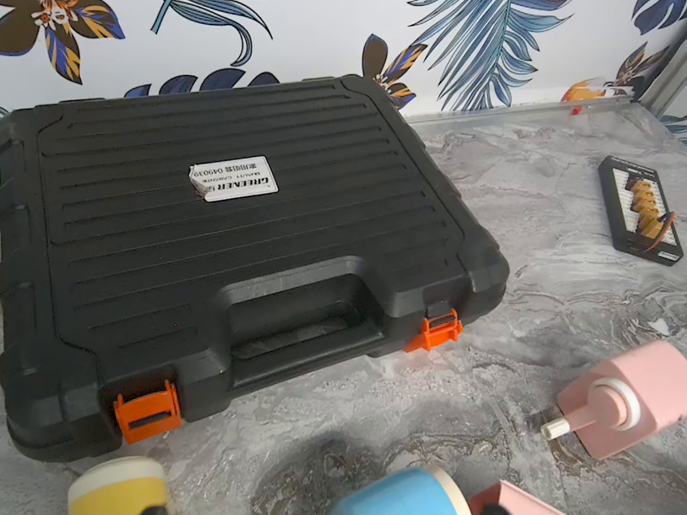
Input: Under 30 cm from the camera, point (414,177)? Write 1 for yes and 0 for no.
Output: 0
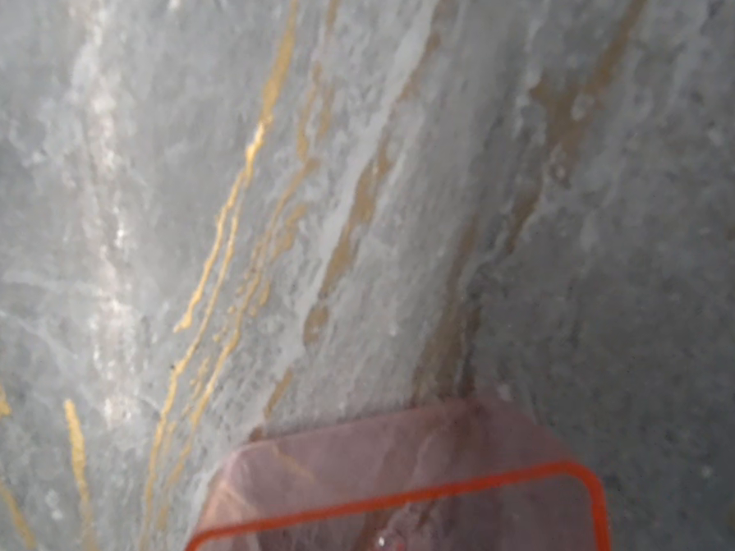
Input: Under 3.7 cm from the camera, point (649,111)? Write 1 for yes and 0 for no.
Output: 0
